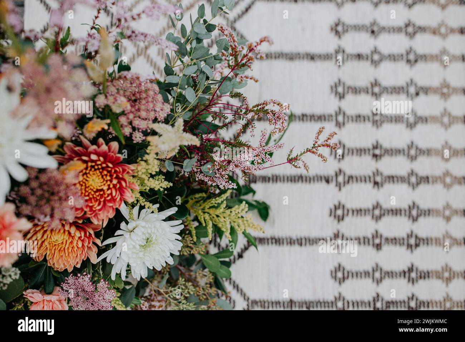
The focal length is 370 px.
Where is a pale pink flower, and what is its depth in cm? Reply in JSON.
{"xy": [46, 300], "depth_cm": 46.2}
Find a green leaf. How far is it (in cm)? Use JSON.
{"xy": [116, 126], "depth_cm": 38.7}
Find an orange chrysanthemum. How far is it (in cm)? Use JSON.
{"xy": [99, 177], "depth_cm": 38.3}
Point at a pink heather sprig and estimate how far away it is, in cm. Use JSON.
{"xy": [238, 163], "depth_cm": 41.7}
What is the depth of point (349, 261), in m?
0.66
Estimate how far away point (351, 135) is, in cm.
66.8
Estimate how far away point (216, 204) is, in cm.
51.0
